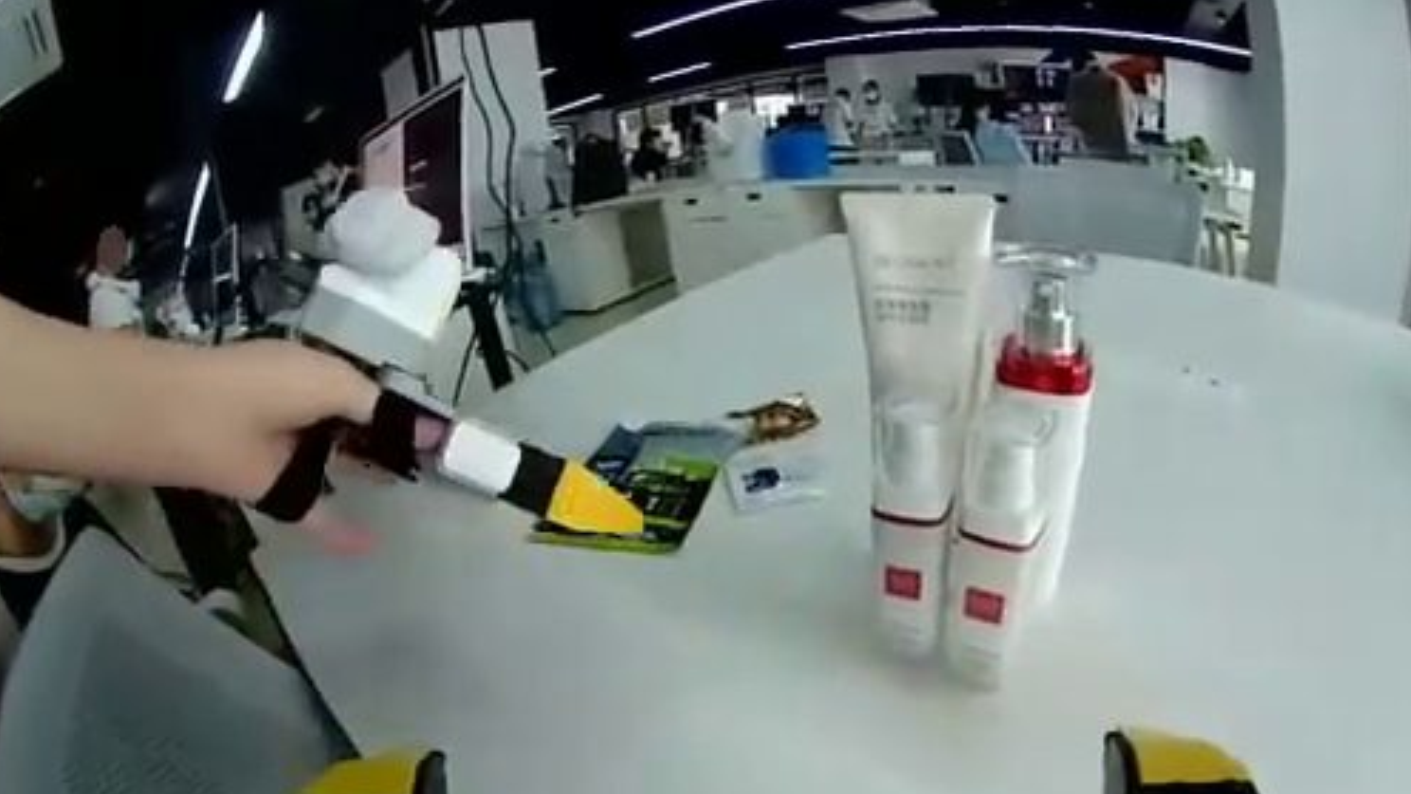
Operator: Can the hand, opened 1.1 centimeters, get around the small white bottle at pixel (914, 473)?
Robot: No
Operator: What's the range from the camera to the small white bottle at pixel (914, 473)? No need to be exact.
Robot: Around 0.20 meters
